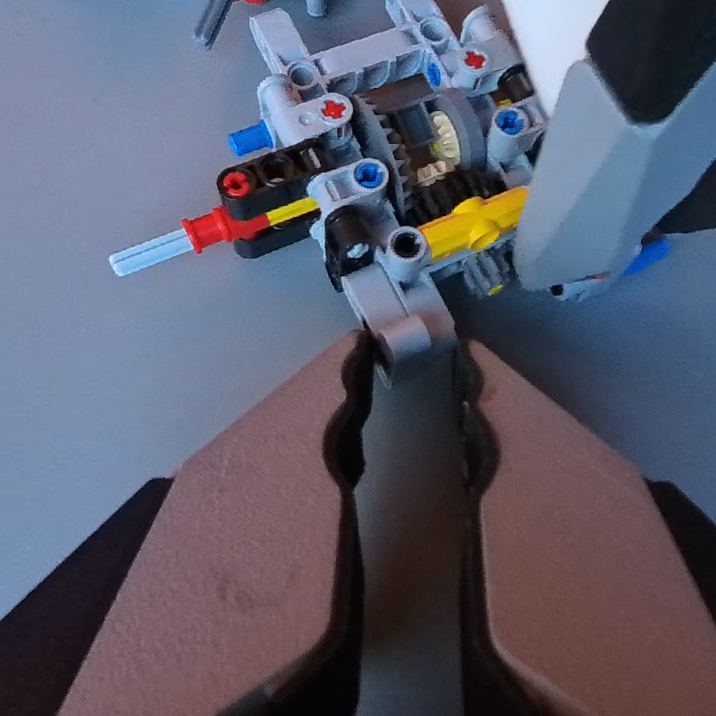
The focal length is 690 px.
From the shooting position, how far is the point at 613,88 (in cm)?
8.6

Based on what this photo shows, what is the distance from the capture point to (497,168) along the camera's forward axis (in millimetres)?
149

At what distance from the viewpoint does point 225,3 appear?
16.3 centimetres

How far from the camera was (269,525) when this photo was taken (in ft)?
0.286

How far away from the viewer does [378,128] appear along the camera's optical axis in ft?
0.479

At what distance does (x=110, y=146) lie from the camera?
0.171 meters

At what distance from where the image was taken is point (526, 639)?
0.070 meters

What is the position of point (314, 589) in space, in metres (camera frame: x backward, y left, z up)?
(-0.078, 0.005, -0.027)

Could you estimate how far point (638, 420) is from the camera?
0.150 metres

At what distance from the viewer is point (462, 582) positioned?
13.7 centimetres
